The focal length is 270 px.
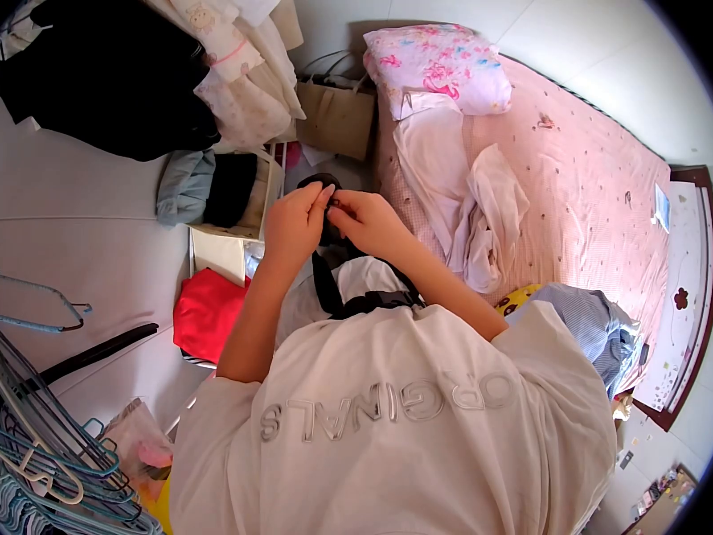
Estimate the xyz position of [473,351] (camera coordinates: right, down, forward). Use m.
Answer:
(0.095, 0.066, 0.197)

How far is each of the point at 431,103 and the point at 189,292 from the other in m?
0.98

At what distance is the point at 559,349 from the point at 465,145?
2.262ft

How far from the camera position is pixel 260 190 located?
2.760ft

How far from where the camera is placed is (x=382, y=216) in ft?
0.96

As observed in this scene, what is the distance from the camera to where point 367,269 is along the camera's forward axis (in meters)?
0.42

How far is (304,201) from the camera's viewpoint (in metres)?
0.28

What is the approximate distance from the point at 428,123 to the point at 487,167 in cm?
20.4

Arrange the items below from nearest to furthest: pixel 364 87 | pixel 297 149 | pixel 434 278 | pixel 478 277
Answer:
pixel 434 278
pixel 478 277
pixel 364 87
pixel 297 149

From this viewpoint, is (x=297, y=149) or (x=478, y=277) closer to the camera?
(x=478, y=277)

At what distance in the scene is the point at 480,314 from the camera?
0.31 meters

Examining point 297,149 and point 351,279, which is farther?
point 297,149

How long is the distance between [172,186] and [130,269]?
0.30m

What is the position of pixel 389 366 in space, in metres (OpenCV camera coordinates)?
(0.026, 0.075, 0.200)

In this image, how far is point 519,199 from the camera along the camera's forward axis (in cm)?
63.6

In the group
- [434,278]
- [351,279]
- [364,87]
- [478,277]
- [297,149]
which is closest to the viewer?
[434,278]

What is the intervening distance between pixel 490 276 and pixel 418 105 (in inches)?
18.49

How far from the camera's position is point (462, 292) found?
1.008 feet

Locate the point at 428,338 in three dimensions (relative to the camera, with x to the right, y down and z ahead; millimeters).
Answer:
(57, 55, 205)

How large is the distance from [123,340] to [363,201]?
2.626ft

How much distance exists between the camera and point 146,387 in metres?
0.61

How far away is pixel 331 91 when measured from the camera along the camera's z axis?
91.2 centimetres

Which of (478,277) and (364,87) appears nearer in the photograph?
(478,277)
